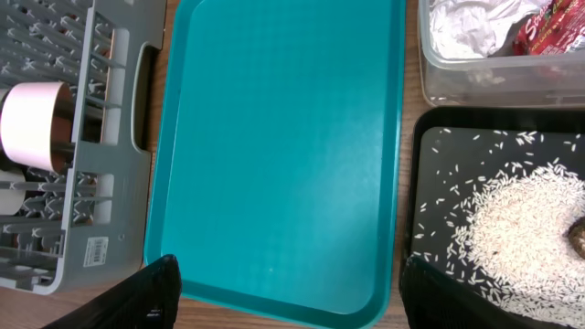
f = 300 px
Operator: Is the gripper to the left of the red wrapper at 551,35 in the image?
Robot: Yes.
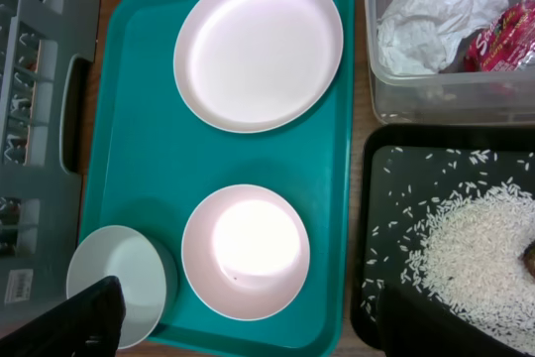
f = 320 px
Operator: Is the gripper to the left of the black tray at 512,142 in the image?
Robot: Yes.
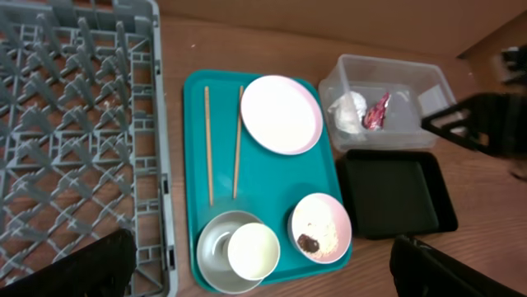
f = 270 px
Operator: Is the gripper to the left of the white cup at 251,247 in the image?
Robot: No.
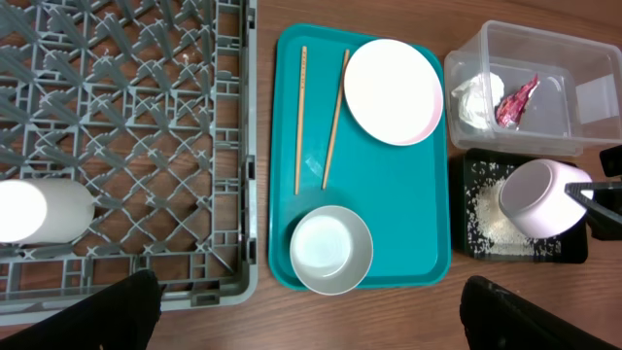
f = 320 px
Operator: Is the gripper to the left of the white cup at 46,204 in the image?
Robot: No.
